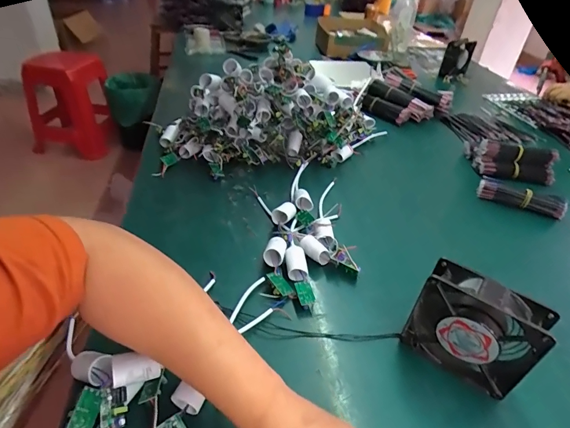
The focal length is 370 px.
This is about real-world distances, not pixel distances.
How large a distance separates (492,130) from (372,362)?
84.9cm

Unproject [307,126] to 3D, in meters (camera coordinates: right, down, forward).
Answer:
(0.047, -0.181, 0.755)

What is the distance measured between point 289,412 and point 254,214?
0.373m

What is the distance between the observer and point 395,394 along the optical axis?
0.402m

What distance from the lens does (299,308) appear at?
48.1 cm

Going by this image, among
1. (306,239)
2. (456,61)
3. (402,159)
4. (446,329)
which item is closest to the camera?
(446,329)

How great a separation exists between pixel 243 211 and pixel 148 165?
0.244 meters

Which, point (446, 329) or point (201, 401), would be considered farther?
point (446, 329)

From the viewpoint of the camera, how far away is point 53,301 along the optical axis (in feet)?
0.893

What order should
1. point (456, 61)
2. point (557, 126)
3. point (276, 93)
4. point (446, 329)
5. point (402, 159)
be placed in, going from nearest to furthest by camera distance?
point (446, 329)
point (276, 93)
point (402, 159)
point (557, 126)
point (456, 61)

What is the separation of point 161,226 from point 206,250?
4.11 inches

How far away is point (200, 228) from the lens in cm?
59.7

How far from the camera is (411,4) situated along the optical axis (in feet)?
5.738

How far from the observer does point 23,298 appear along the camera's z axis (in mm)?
251

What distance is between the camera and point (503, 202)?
2.401 feet

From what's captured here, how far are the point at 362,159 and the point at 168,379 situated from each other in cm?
62.1

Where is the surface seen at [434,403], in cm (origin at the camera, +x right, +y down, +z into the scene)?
(16.4, 20.7, 39.9)

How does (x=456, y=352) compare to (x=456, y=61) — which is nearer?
(x=456, y=352)

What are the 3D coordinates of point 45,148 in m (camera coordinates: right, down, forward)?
(-1.552, -0.426, 2.366)

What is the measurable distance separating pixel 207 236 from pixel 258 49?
166.6cm

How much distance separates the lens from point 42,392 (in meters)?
1.088

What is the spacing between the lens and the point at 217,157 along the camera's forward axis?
73.8 cm

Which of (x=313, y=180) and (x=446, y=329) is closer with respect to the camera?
(x=446, y=329)
